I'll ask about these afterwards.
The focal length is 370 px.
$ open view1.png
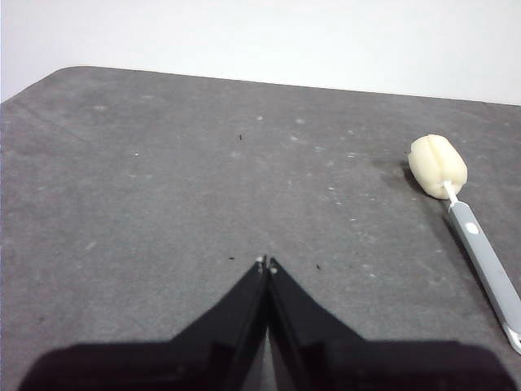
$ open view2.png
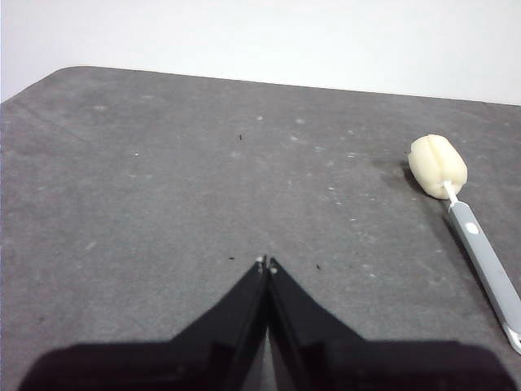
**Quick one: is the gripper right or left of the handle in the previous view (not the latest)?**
left

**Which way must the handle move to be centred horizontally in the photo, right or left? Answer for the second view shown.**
left

